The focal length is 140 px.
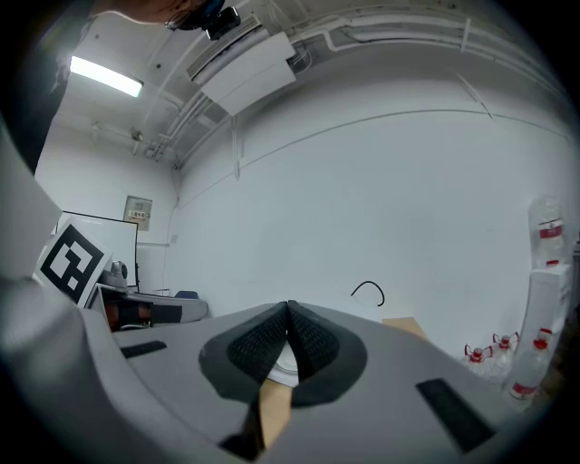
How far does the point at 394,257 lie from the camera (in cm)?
61.8

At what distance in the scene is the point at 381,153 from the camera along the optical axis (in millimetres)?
687

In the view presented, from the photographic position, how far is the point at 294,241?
0.887 m

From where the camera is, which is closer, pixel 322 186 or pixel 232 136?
pixel 322 186

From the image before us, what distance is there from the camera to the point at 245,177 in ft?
3.839

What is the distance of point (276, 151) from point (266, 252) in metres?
0.820

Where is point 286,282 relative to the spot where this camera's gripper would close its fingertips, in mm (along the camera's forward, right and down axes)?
(775, -14, 282)

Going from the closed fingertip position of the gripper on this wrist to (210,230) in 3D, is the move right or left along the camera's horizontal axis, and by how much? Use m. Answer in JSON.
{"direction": "left", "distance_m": 0.823}

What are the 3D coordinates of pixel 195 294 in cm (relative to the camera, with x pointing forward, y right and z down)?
(120.7, -99.9, 65.5)

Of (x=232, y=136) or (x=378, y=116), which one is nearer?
(x=378, y=116)

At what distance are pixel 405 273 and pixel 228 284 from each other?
51.34 inches

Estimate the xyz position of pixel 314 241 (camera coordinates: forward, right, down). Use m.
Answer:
(0.828, 0.153, 0.058)

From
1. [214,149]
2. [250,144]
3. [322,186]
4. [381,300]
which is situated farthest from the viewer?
[214,149]

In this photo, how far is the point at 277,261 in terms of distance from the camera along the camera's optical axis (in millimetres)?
928

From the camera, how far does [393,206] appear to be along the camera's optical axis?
64.3cm

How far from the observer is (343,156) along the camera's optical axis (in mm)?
793

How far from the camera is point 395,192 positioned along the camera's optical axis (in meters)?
0.642

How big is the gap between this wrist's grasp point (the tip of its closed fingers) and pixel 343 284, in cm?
73.4

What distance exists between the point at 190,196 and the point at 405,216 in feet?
7.606

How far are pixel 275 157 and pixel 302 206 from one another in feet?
1.684

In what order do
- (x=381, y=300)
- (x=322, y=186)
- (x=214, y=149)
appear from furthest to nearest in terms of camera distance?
(x=214, y=149) > (x=322, y=186) > (x=381, y=300)

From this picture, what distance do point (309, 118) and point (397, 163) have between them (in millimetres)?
783

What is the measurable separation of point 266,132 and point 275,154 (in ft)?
1.114

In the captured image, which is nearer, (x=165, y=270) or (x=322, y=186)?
(x=322, y=186)

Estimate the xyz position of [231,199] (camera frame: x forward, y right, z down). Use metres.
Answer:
(1.216, -0.550, -0.304)

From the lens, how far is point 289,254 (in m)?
0.894

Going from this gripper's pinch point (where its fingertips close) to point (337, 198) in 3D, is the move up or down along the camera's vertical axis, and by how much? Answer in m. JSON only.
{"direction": "up", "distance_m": 0.254}
